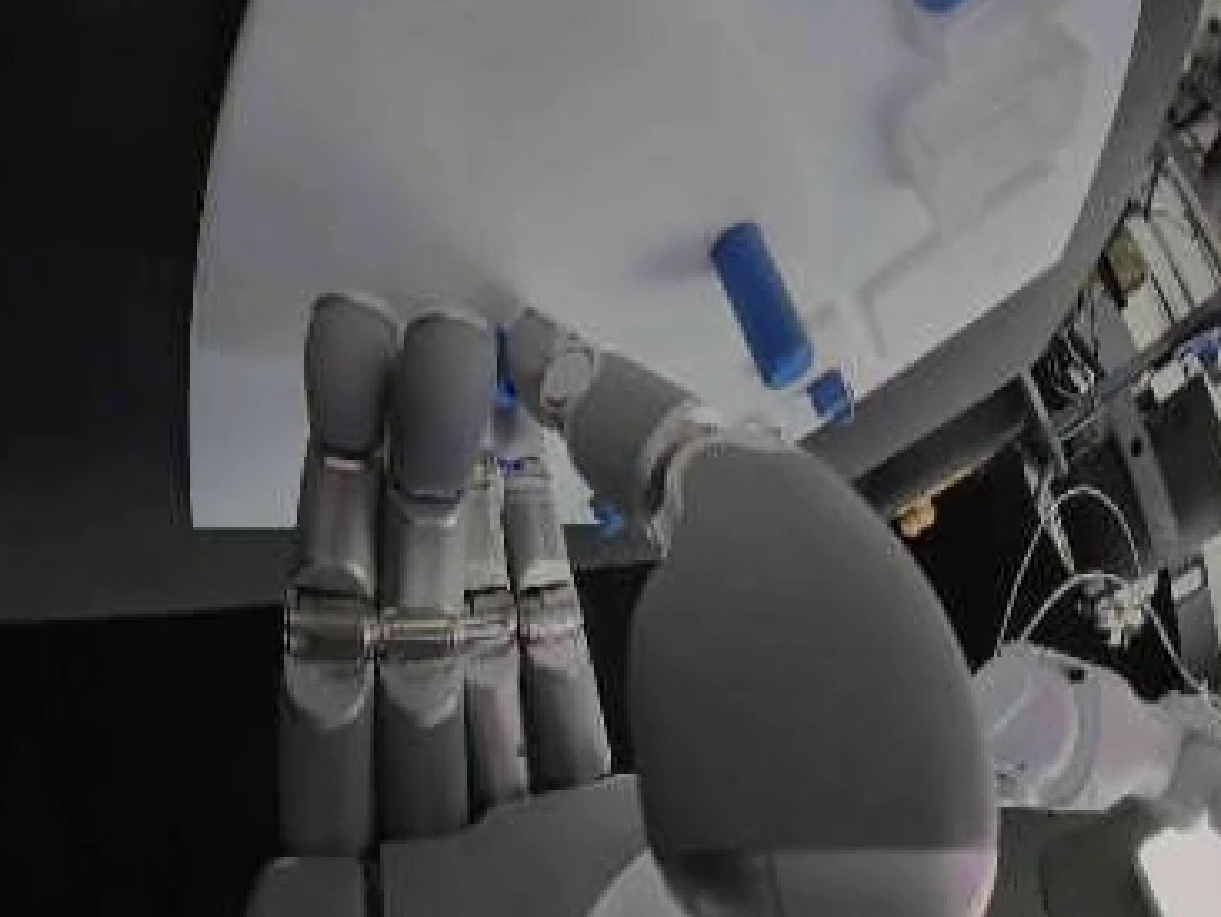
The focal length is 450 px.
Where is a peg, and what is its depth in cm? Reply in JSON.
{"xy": [762, 301], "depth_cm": 11.0}
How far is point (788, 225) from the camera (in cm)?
13.3
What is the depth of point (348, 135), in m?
0.063
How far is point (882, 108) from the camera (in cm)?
9.8
